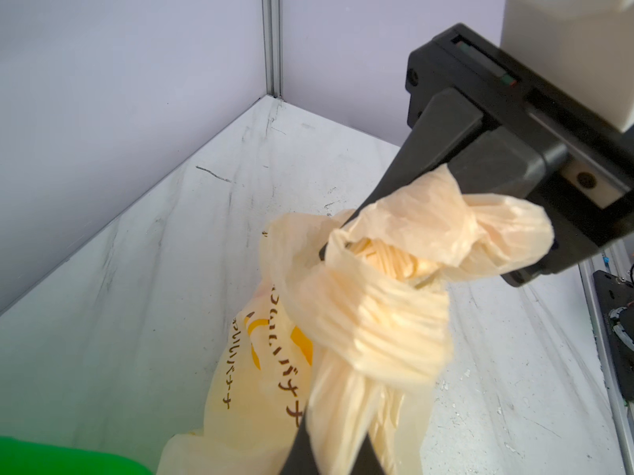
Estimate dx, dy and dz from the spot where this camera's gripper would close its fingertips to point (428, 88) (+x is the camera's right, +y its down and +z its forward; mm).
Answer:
(43, -111, 19)

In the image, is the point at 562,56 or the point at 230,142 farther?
the point at 230,142

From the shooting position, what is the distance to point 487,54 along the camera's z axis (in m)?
0.101

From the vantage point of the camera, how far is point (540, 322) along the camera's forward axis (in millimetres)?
376

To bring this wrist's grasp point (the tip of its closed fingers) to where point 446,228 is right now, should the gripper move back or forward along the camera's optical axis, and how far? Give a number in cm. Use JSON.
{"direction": "back", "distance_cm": 1.9}

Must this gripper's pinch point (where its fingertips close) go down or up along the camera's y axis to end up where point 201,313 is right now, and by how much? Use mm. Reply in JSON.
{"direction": "down", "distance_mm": 38}

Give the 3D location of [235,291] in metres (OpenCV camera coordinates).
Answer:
(-0.106, 0.066, 0.363)

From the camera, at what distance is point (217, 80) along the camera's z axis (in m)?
0.520

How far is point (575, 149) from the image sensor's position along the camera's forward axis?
8.4cm

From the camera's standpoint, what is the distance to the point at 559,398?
0.319 metres

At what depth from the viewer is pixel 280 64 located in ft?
2.098

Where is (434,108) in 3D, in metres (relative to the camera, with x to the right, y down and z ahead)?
(0.045, -0.047, 0.100)

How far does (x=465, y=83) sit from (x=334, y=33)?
22.38 inches

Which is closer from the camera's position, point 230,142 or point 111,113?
point 111,113

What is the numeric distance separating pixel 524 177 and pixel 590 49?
0.120ft

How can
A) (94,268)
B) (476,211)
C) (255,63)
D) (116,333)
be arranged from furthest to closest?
(255,63) → (94,268) → (116,333) → (476,211)

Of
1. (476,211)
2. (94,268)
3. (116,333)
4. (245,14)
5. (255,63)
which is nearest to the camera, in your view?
(476,211)

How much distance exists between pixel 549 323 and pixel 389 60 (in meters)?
0.528

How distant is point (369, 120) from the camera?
64.1 cm

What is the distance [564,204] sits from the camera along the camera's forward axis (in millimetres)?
93

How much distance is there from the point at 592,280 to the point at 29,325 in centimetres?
80.4

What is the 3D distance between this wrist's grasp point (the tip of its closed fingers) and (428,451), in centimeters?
27.3

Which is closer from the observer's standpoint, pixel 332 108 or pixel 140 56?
pixel 140 56

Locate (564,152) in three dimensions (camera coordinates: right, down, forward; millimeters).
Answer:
(82, -26, 82)

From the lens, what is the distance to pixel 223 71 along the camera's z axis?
1.723 feet

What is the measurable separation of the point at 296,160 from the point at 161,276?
11.67 inches

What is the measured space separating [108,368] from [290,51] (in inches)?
25.06
